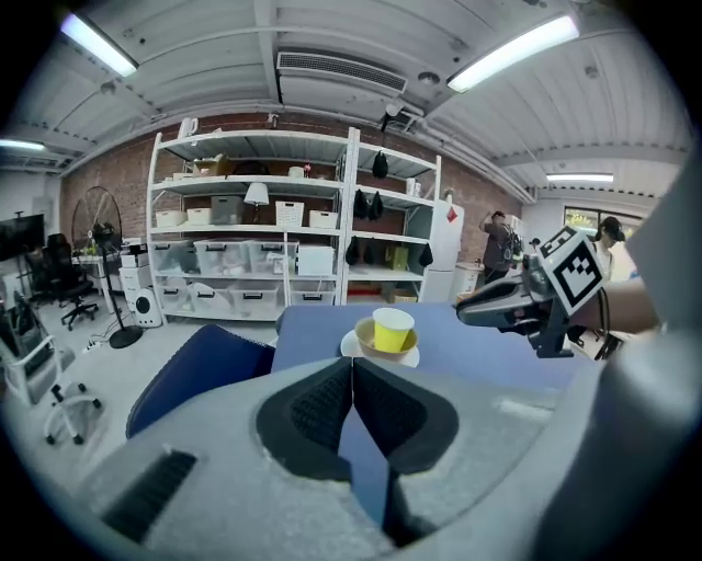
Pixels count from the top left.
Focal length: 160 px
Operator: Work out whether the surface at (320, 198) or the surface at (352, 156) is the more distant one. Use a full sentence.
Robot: Comparing how far the surface at (320, 198) and the surface at (352, 156) are from the camera, the farther is the surface at (320, 198).
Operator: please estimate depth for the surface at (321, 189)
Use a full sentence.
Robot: The distance between the lens and the surface at (321, 189) is 4.8 ft.
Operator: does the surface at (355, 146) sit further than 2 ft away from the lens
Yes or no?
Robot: yes
